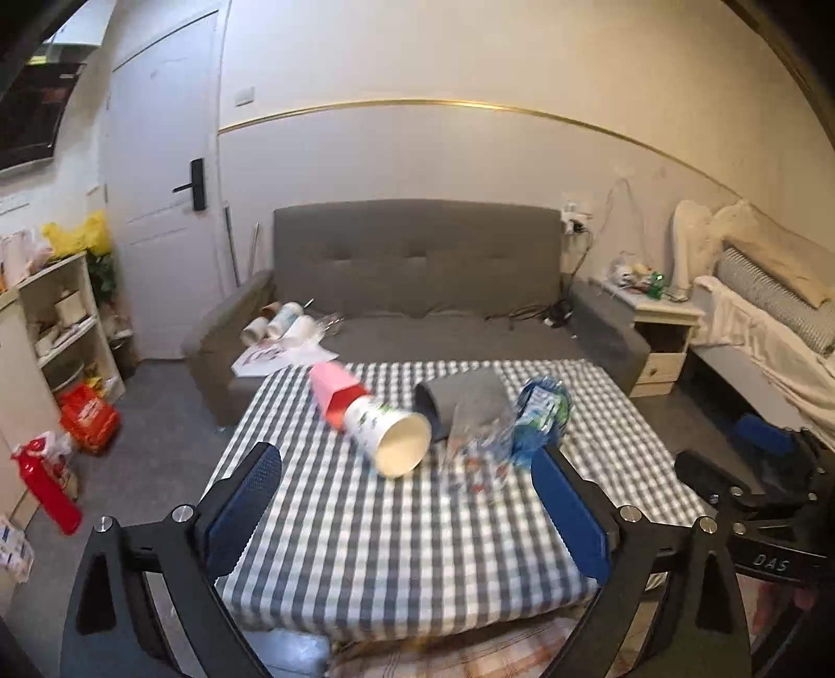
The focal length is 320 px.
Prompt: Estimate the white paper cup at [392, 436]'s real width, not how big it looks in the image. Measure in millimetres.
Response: 61 millimetres

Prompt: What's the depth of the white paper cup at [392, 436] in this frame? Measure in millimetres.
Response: 327 millimetres

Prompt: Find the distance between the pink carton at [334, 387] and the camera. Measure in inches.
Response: 14.7 inches

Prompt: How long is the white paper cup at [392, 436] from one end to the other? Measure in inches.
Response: 3.8 inches

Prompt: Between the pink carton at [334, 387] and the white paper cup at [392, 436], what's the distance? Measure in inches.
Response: 3.8 inches

